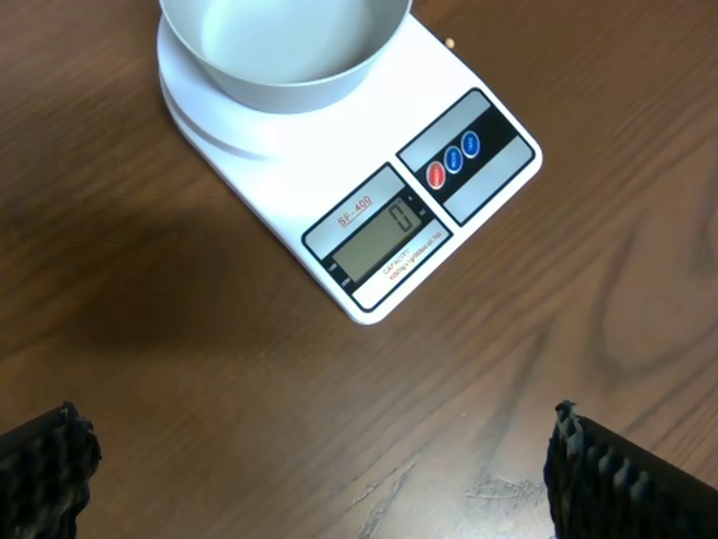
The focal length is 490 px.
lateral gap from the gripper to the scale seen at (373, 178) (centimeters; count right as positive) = +2.7
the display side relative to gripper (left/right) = right
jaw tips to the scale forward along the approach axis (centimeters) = 19.4
